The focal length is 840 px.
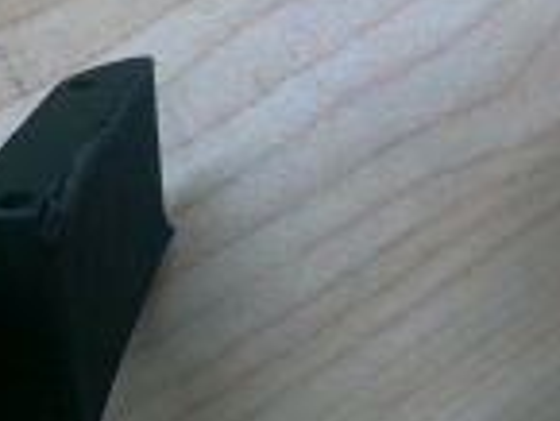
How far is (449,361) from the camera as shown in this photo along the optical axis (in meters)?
0.10

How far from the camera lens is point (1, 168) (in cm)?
7.4

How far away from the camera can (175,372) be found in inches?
4.03

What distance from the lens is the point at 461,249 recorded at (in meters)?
0.11

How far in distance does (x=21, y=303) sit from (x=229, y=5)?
0.212 feet

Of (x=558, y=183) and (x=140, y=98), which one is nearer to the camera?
(x=140, y=98)

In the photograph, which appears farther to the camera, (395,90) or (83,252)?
(395,90)

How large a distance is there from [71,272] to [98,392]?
0.043 feet

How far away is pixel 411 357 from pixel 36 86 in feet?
0.20

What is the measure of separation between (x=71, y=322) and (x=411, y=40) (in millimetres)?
67

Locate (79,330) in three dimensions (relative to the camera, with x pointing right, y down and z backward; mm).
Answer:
(-17, 10, -73)

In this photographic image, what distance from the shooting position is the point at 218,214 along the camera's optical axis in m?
0.11

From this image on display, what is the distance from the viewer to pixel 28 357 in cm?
7.2

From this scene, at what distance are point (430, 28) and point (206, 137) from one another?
0.04 metres

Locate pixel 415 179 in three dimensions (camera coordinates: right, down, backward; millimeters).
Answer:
(18, -4, -110)

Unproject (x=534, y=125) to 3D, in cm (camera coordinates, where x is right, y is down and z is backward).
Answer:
(3.5, -1.2, -11.2)

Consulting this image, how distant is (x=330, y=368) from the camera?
0.10 metres

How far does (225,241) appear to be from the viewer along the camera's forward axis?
0.354ft

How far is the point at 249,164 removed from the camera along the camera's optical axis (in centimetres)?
11.2

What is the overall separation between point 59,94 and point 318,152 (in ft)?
0.12

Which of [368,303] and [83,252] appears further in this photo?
[368,303]
